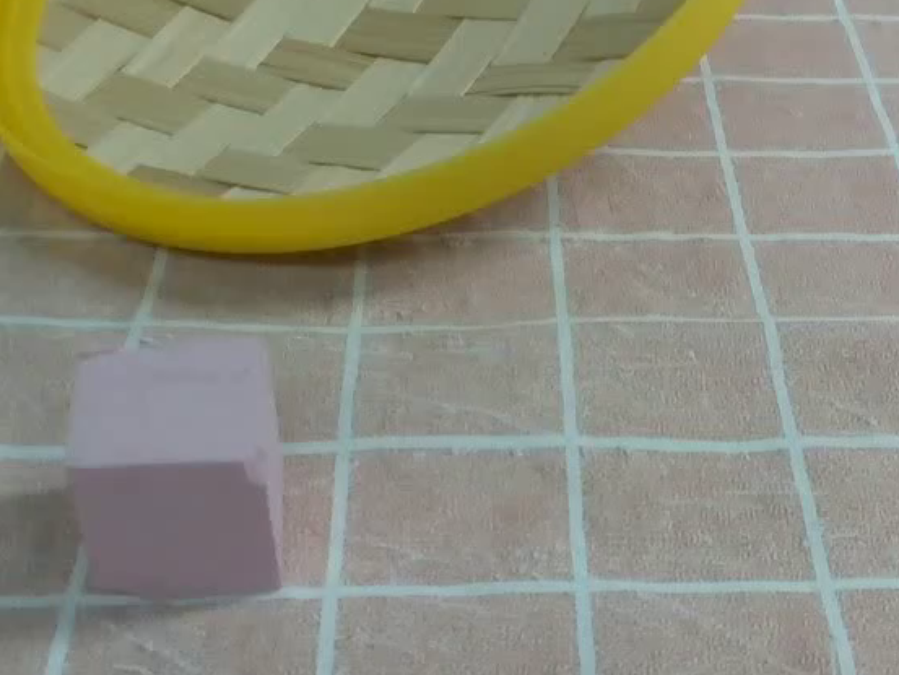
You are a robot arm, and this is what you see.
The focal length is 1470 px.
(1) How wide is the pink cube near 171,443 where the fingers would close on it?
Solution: 3.5 centimeters
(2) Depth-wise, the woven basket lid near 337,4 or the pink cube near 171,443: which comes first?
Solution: the pink cube
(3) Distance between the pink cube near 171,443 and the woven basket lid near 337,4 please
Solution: 19.7 centimeters
